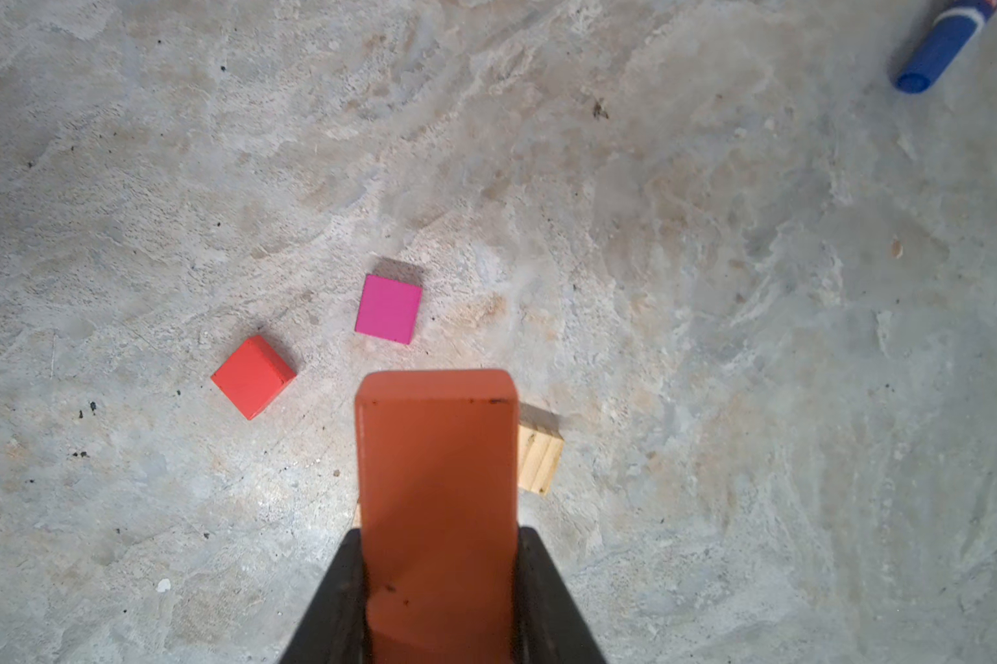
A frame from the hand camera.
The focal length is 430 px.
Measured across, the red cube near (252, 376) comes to 3 centimeters.
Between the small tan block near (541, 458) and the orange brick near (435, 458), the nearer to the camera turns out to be the orange brick.
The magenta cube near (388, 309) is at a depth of 23 centimeters.
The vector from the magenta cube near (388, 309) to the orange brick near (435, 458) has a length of 15 centimeters.
